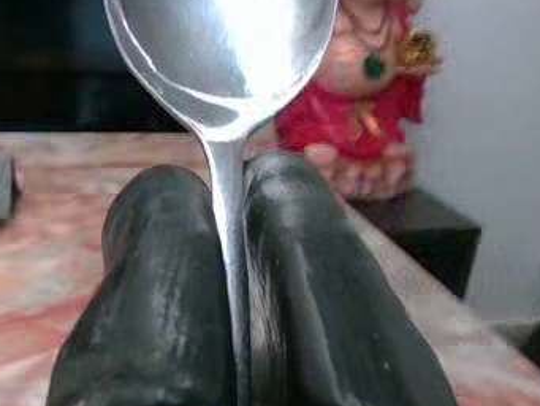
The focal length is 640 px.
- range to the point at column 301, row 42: 11.1 cm
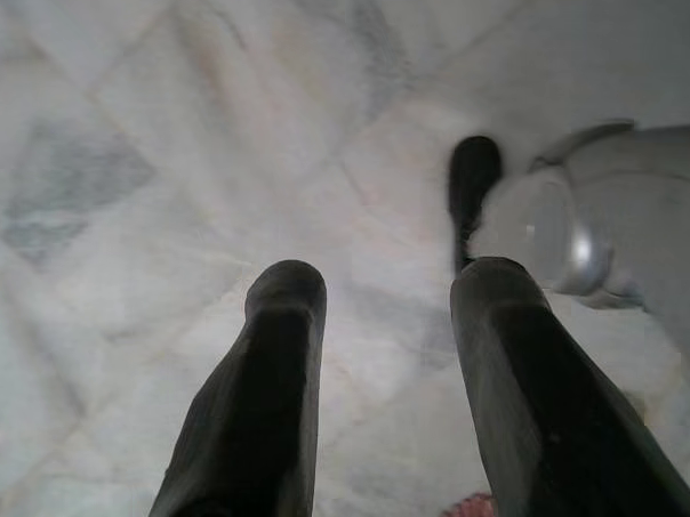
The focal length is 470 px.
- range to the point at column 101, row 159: 62.1 cm
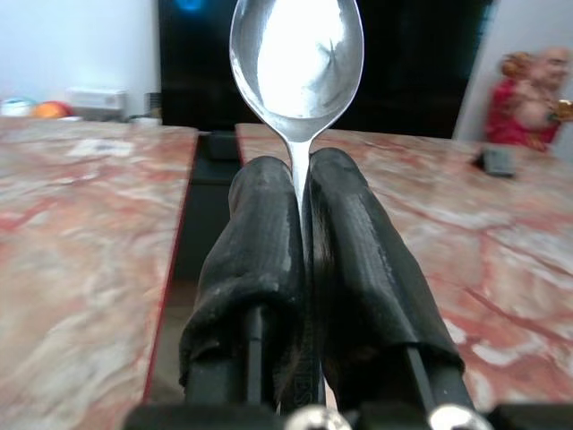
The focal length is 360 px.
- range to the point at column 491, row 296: 36.5 cm
